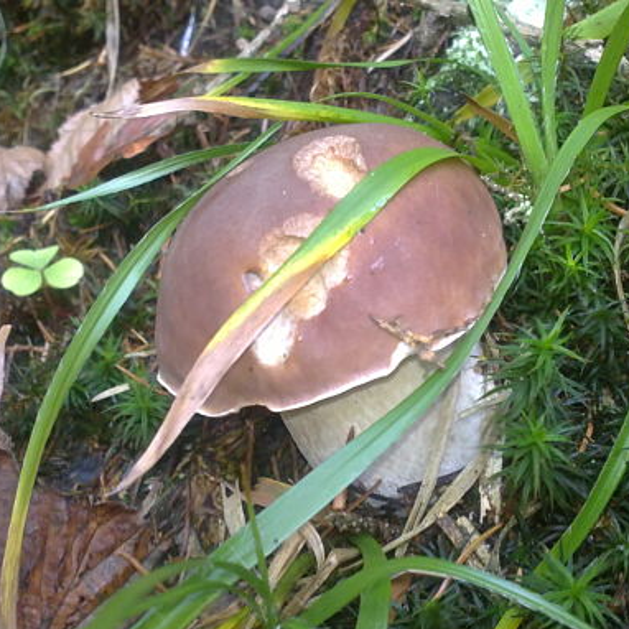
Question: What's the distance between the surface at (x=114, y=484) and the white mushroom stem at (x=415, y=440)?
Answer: In the real scene, the surface at (x=114, y=484) and the white mushroom stem at (x=415, y=440) are separated by 3.9 in, point to point.

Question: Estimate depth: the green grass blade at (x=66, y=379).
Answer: The camera's distance to the green grass blade at (x=66, y=379) comes out to 10.4 in.

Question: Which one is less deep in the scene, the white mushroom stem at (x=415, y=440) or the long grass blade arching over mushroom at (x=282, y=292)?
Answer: Between the white mushroom stem at (x=415, y=440) and the long grass blade arching over mushroom at (x=282, y=292), the lens is nearest to the long grass blade arching over mushroom.

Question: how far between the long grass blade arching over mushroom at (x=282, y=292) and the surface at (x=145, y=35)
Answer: The distance of the long grass blade arching over mushroom at (x=282, y=292) from the surface at (x=145, y=35) is about 8.8 in.

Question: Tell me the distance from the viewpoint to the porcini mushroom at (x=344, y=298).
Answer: The porcini mushroom at (x=344, y=298) sits 10.0 in from the camera.

